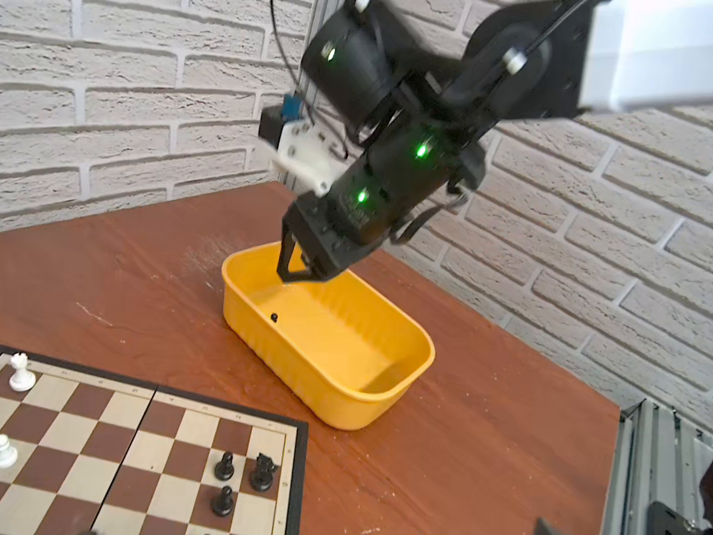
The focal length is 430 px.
Give me the range from the camera to the spot at pixel 96,336.
[a] 198 mm
[b] 93 mm
[c] 902 mm
[d] 423 mm
d
depth from camera for the spot at pixel 263,135
[a] 390 mm
[b] 245 mm
a
Which is closer to the camera if you compare the spot at pixel 313,261 and the spot at pixel 194,162?
[a] the spot at pixel 313,261
[b] the spot at pixel 194,162
a
the spot at pixel 411,349 further than 300 mm from cam
[a] Yes
[b] No
a
Check whether the distance from the camera to the spot at pixel 551,230 exceeds 300 mm.
[a] No
[b] Yes
b
camera to the spot at pixel 650,41 distance pls
[a] 1154 mm
[b] 258 mm
[c] 546 mm
b
Could you tell me how far apart the spot at pixel 411,349 and the spot at pixel 263,135 really are?
[a] 172 mm
[b] 62 mm
[c] 103 mm
[d] 285 mm
d
